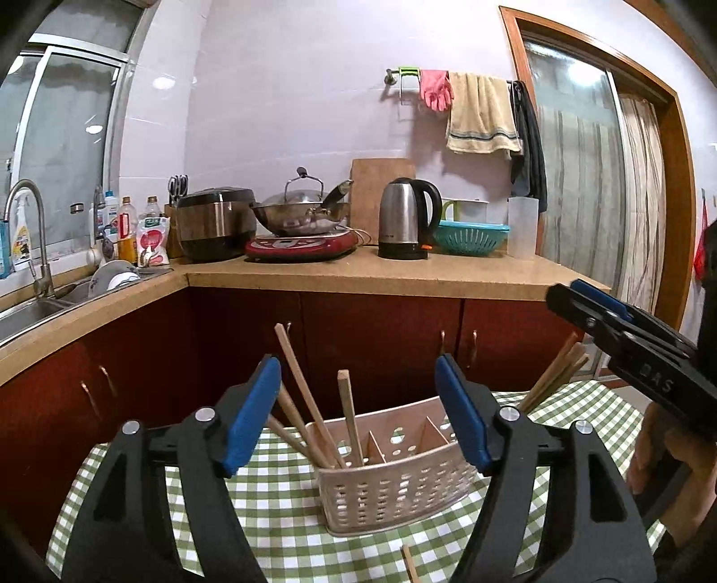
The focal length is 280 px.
1. Estimate the camera's range to the point at (503,375). Give it in cm.
60.7 cm
2. Estimate the camera's range to the point at (202,361). Give it in cm.
74.9 cm
3. Estimate the camera's range to the point at (575,239). Give it in cm.
120.8 cm
4. Estimate the camera's range to the point at (289,301). Give it in cm.
64.4 cm
5. Estimate the camera's range to the point at (457,150). Give it in cm.
92.9 cm
6. Estimate the camera's range to the point at (380,75). Give it in cm.
93.7 cm
